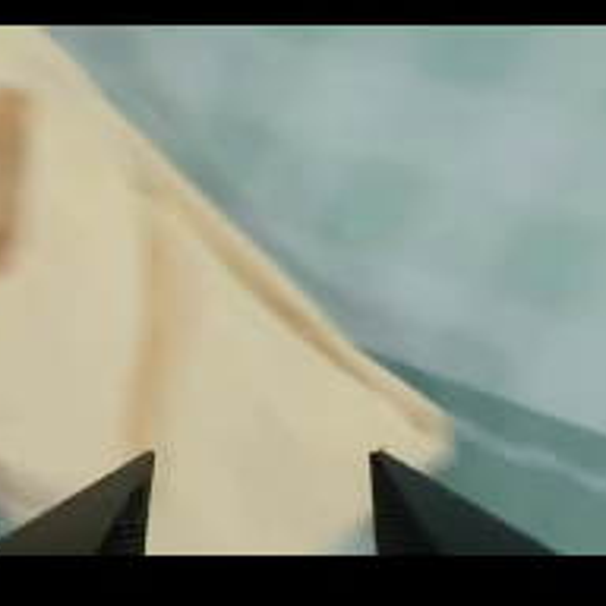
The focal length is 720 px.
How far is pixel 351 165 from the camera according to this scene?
0.322 meters

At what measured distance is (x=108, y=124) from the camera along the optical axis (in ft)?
1.164

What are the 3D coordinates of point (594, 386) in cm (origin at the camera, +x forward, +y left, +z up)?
(29.6, -11.6, -3.4)

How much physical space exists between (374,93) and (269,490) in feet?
0.608

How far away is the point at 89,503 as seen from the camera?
0.152 meters

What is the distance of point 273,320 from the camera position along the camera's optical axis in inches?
13.21

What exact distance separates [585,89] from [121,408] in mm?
249

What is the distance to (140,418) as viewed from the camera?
1.155 feet

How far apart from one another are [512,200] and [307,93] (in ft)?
0.332

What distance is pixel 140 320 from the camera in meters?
0.351

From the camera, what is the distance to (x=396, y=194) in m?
0.316

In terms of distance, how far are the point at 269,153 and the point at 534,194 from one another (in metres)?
0.116

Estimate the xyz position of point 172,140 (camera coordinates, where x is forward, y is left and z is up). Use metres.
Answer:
(0.346, 0.063, 0.078)

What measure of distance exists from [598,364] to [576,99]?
0.345 ft

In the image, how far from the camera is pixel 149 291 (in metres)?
0.350

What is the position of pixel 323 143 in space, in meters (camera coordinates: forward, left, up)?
(0.325, -0.009, 0.071)

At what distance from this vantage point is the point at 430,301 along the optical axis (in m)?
0.313

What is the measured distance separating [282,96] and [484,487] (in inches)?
7.62
